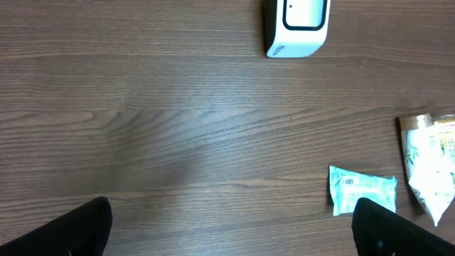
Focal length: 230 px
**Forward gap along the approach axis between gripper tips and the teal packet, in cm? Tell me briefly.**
25.3 centimeters more.

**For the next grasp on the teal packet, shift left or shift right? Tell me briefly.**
For the teal packet, it's right.

